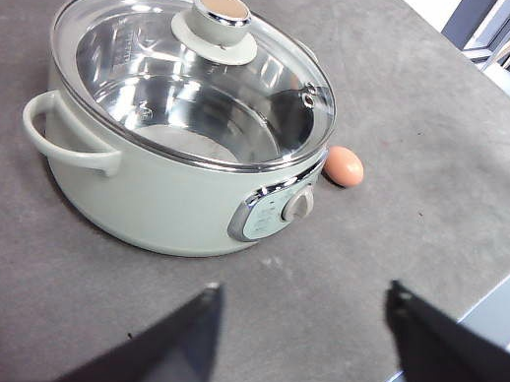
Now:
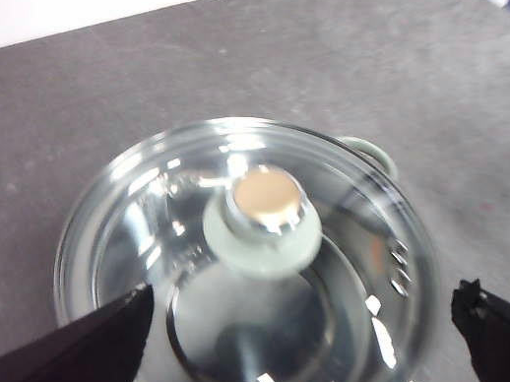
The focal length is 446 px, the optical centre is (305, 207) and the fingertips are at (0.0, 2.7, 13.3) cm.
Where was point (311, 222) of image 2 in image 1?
[249, 42]
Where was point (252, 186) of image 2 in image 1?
out of view
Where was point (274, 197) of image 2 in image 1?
[227, 10]
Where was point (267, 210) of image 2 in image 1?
[221, 13]
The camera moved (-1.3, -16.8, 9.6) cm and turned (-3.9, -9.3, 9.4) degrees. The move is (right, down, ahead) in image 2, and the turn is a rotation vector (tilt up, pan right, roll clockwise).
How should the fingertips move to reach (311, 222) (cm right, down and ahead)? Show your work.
Same point in image 1: (249, 42)
Lens distortion: small
Corrected for the turn = (249, 42) rotated by (3.9, 9.3, -9.4) degrees = (292, 15)
Parallax in y = 15 − 222 = -207 px
Pixels from centre = 15 − 207 = -192 px
Depth = (focal length × move down − pixels from centre × move ahead) / parallax = (446 × (-16.8) − (-192) × 9.6) / (-207) = (-7492.8 − (-1843.2)) / (-207) = -5649.6 / (-207) = 27.3 cm
Right of the camera = (x − centre x) × depth / focal length = (311 − 305) × 27.3 / 446 = 0.4 cm
Down from the camera = (y − centre y) × depth / focal length = (222 − 207) × 27.3 / 446 = 0.9 cm
From the fingertips = (right, down, depth) − fingertips = (0.4, 0.9, 27.3) − (0.0, 2.7, 13.3) = (0.4, -1.8, 14.0) cm
Between the fingers? no
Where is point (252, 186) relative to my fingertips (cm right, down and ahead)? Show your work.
Same point in image 1: out of view, so can't triangulate
Depth by eye ≈ 26.2 cm
Right of the camera = (x − centre x) × depth / focal length = (252 − 305) × 26.2 / 446 = -3.1 cm
Down from the camera = (y − centre y) × depth / focal length = (186 − 207) × 26.2 / 446 = -1.2 cm
From the fingertips = (right, down, depth) − fingertips = (-3.1, -1.2, 26.2) − (0.0, 2.7, 13.3) = (-3.1, -3.9, 12.9) cm
Between the fingers? no
